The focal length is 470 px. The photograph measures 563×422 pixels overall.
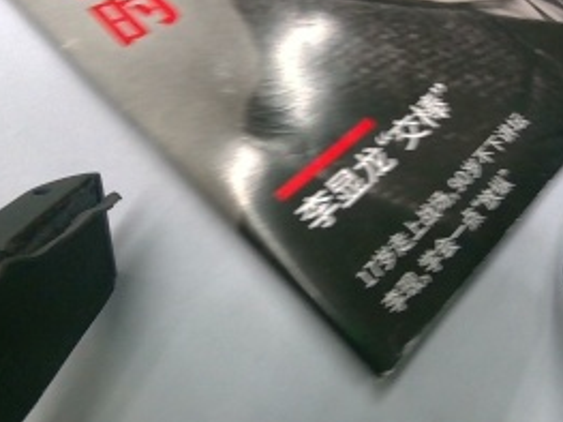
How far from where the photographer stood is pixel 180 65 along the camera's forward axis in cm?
13.0

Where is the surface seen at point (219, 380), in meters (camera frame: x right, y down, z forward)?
(-0.014, 0.039, 0.109)

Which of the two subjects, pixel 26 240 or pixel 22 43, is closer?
pixel 26 240

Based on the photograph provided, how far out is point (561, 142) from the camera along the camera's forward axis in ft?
0.416

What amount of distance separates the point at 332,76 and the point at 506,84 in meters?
0.052

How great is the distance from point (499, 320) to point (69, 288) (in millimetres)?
98

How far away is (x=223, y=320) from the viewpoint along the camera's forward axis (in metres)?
0.113

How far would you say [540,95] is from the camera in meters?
0.131

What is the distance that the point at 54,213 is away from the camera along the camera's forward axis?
79mm

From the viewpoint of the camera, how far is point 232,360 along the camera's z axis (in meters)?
0.110

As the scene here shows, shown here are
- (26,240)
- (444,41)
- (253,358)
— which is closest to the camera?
(26,240)

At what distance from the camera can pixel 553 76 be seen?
0.134 metres

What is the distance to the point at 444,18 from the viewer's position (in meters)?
0.139

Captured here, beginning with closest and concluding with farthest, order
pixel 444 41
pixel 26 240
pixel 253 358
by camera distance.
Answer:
pixel 26 240
pixel 253 358
pixel 444 41

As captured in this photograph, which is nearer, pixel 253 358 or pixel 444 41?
pixel 253 358

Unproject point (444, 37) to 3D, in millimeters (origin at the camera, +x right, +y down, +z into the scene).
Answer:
(50, -53, 137)

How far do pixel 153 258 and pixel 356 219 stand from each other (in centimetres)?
5.1

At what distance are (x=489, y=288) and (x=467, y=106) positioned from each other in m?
0.051

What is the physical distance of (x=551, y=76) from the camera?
0.134 m

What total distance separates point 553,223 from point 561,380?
0.040 m

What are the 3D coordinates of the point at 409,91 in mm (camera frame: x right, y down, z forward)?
(37, -34, 129)

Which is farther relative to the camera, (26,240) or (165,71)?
(165,71)

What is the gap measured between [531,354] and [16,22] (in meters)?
0.169
